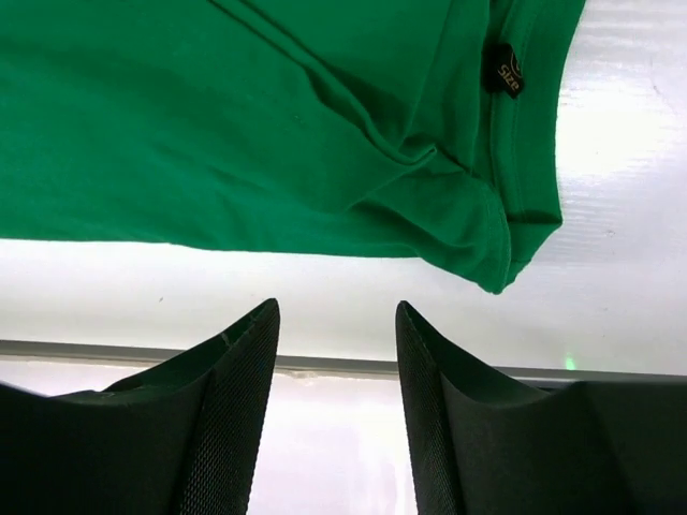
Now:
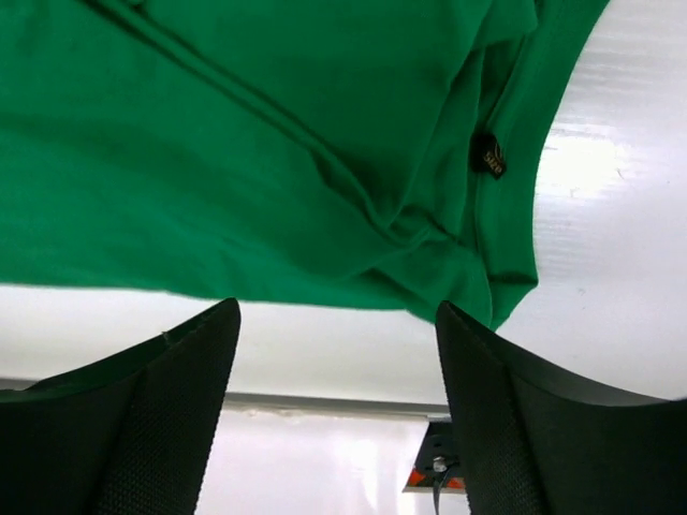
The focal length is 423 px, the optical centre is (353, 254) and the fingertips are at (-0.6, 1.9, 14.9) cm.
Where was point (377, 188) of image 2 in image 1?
[379, 111]
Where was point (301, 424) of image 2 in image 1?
[314, 386]
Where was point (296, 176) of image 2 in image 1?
[292, 100]
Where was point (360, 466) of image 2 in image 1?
[379, 436]
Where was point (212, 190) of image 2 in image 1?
[204, 120]
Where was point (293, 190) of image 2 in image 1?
[289, 117]
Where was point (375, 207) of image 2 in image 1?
[377, 129]
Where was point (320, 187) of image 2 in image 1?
[317, 108]
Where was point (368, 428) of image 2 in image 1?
[386, 391]
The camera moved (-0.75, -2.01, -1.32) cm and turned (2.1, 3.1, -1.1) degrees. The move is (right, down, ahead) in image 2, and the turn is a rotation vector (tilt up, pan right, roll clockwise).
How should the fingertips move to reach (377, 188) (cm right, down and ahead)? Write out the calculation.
Match in image 1: (379, 111)
Lens distortion: small
Without the rotation = (379, 111) rotated by (-2.1, -3.1, 1.1) degrees = (358, 129)
Disparity in y = 129 − 188 = -59 px
Pixels from centre = 129 − 254 = -125 px
Depth = (focal length × move down − pixels from centre × move ahead) ÷ disparity = (423 × (-2.01) − (-125) × (-1.32)) ÷ (-59) = (-850.23 − 165) ÷ (-59) = -1015.23 ÷ (-59) = 17.2 cm
Right of the camera = (x − centre x) × depth ÷ focal length = (377 − 353) × 17.2 ÷ 423 = 1.0 cm
Down from the camera = (y − centre y) × depth ÷ focal length = (188 − 254) × 17.2 ÷ 423 = -2.7 cm
Offset = (right, down, depth) − fingertips = (1.0, -2.7, 17.2) − (-0.6, 1.9, 14.9) = (1.6, -4.6, 2.3) cm
Would closing now pinch that exact spot? no
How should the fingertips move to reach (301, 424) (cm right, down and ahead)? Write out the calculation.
Match in image 1: (314, 386)
Lens distortion: small
Without the rotation = (314, 386) rotated by (-2.1, -3.1, 1.1) degrees = (287, 403)
Disparity in y = 403 − 424 = -21 px
Pixels from centre = 403 − 254 = 149 px
Depth = (focal length × move down − pixels from centre × move ahead) ÷ disparity = (423 × (-2.01) − 149 × (-1.32)) ÷ (-21) = (-850.23 − (-196.68)) ÷ (-21) = -653.55 ÷ (-21) = 31.1 cm
Right of the camera = (x − centre x) × depth ÷ focal length = (301 − 353) × 31.1 ÷ 423 = -3.8 cm
Down from the camera = (y − centre y) × depth ÷ focal length = (424 − 254) × 31.1 ÷ 423 = 12.5 cm
Offset = (right, down, depth) − fingertips = (-3.8, 12.5, 31.1) − (-0.6, 1.9, 14.9) = (-3.2, 10.6, 16.2) cm
Would closing now pinch that exact spot? no
